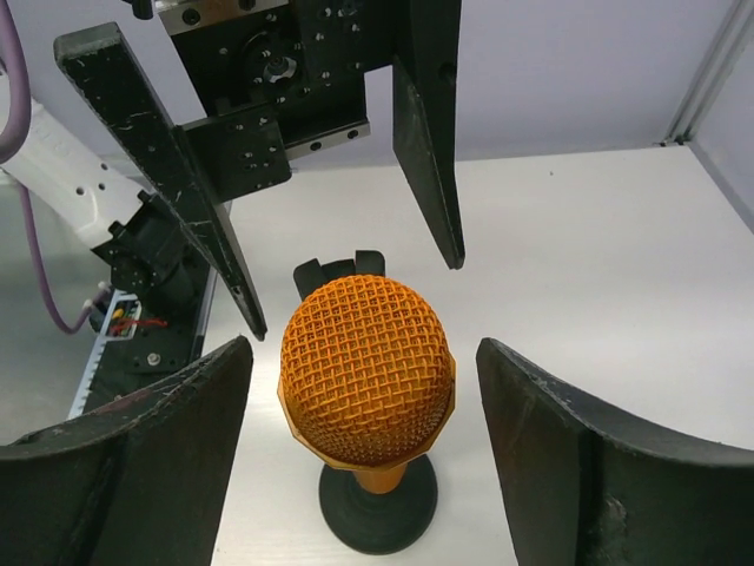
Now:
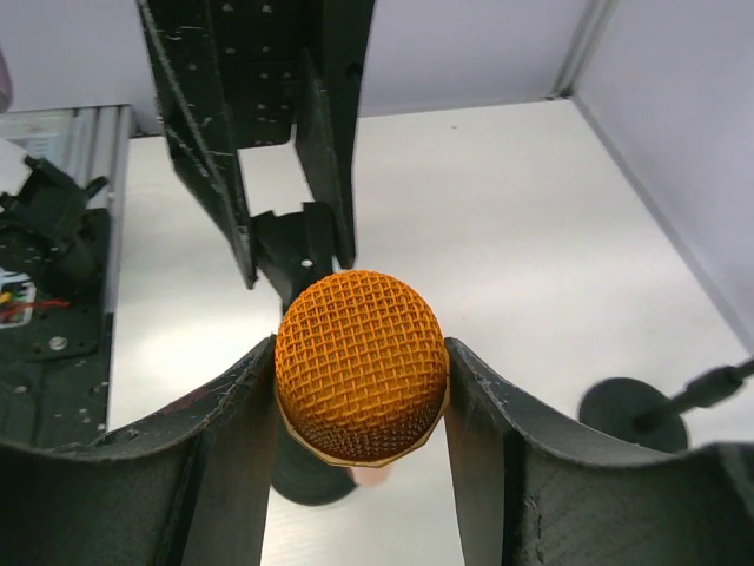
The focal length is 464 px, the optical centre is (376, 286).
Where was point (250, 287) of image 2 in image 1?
moved
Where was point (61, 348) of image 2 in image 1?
[155, 364]
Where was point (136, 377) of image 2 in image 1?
hidden
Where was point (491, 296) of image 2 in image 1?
[580, 354]
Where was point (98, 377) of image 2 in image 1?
hidden
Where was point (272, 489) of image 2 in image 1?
[328, 532]
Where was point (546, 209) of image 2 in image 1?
[650, 263]
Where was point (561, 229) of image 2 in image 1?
[667, 286]
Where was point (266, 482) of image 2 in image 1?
on the gripper
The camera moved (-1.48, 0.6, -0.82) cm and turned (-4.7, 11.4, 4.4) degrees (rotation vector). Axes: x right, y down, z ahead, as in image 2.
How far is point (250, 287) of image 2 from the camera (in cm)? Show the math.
In image 1: it moved, so can't triangulate
Depth by eye ≈ 19.4 cm
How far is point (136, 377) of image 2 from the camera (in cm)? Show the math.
In image 1: hidden, so can't triangulate
Depth by eye ≈ 46.6 cm
